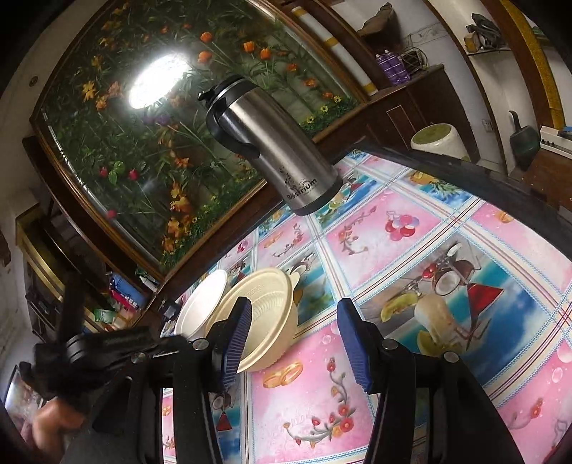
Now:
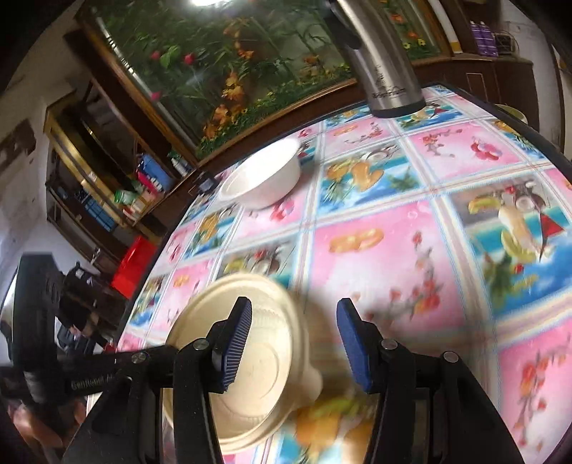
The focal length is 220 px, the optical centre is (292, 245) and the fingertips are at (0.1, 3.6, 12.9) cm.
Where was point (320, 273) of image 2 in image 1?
[259, 407]
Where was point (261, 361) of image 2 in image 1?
out of view
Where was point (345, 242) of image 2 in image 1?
[274, 377]
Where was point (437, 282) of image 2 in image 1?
[350, 406]
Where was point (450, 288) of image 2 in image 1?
[362, 410]
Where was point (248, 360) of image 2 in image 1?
out of view
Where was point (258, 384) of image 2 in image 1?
out of view
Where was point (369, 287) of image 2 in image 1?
[295, 416]
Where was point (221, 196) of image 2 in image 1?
[181, 329]
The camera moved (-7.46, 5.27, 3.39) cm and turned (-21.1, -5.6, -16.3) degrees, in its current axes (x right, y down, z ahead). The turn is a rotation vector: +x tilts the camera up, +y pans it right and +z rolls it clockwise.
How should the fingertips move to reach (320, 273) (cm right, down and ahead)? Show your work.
Same point in image 1: (259, 407)
Lens distortion: too large to triangulate
Depth by eye ≈ 19.8 cm
Right of the camera = (x - centre x) × depth / focal length = (320 - 292) × 19.8 / 220 = 2.5 cm
Down from the camera = (y - centre y) × depth / focal length = (273 - 245) × 19.8 / 220 = 2.5 cm
Offset = (right, down, depth) - fingertips = (2.5, 2.5, 19.8) - (0.1, 3.6, 12.9) = (2.4, -1.1, 6.9) cm
If I closed now, would that point be between the fingertips? no
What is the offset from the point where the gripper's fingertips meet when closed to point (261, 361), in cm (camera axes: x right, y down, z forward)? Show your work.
Same point in image 1: out of view, so can't triangulate
Depth by eye ≈ 15.0 cm
Right of the camera ≈ -2.3 cm
Down from the camera ≈ 8.9 cm
Offset = (right, down, depth) - fingertips = (-2.3, 8.9, 15.0) - (0.1, 3.6, 12.9) = (-2.4, 5.3, 2.1) cm
If I closed now, would that point be between the fingertips? no
